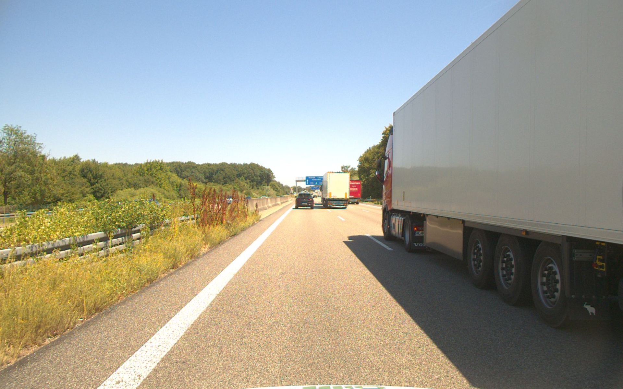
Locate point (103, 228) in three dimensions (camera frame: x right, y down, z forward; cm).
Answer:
(-423, 69, 1039)

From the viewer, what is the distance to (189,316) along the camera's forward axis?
6516 mm

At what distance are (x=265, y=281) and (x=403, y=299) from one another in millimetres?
2599

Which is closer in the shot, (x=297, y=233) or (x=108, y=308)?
(x=108, y=308)

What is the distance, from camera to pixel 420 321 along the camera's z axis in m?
6.33

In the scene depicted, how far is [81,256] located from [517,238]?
640 centimetres

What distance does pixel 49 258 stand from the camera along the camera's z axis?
7030mm

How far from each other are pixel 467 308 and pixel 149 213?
28.7 ft

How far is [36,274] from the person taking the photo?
648 cm

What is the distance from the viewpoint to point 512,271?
7.50 m

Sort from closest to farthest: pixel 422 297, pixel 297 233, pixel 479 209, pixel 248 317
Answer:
pixel 248 317 < pixel 422 297 < pixel 479 209 < pixel 297 233

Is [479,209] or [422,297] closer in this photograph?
[422,297]

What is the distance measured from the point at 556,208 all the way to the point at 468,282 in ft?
11.5

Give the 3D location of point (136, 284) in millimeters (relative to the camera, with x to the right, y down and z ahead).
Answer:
(-2835, 1404, 8255)

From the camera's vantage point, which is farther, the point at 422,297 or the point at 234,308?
the point at 422,297

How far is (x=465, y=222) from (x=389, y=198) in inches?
334

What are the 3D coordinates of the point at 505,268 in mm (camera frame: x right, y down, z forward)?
(2832, 1110, 7881)

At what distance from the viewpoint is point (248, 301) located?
24.2 feet

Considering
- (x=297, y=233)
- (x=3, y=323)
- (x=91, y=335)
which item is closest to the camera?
(x=3, y=323)

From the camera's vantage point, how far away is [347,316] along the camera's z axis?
6506 millimetres

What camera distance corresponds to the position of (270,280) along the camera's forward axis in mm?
9232

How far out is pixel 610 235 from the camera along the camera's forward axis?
16.3 feet

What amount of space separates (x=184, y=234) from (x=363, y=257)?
4.69 metres
